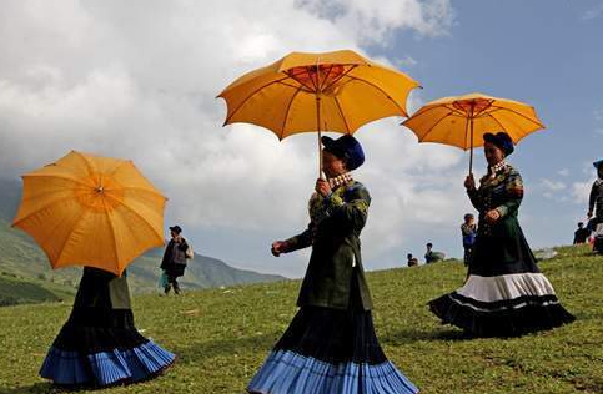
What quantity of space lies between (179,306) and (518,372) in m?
14.2

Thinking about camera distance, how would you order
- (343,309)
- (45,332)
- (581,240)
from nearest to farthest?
(343,309) < (45,332) < (581,240)

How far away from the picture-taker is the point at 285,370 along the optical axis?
7.29 m

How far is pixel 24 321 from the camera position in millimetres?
20276

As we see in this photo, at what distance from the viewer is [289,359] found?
7.34 meters

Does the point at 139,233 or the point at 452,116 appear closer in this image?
the point at 139,233

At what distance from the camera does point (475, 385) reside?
848 centimetres

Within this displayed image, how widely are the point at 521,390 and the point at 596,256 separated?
48.6 ft

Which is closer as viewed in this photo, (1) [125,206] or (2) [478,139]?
(1) [125,206]

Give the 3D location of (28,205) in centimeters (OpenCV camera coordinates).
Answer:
(-414, 12, 953)

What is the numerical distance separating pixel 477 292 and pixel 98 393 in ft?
21.8

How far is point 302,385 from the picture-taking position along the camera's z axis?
730cm

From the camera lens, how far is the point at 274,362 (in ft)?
24.2

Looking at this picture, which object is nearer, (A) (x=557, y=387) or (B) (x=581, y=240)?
(A) (x=557, y=387)

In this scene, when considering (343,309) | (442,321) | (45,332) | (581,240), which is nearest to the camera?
(343,309)

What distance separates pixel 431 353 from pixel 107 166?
617 centimetres

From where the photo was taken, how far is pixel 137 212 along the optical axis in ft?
32.0

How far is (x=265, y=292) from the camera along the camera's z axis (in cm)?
2224

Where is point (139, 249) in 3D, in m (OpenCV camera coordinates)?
(-2.44, 0.80, 9.42)

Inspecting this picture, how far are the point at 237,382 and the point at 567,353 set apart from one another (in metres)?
5.18

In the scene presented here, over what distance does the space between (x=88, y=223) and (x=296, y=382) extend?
423 centimetres

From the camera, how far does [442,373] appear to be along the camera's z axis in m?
9.15

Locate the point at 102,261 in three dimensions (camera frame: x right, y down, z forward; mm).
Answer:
(-2958, 955, 9357)
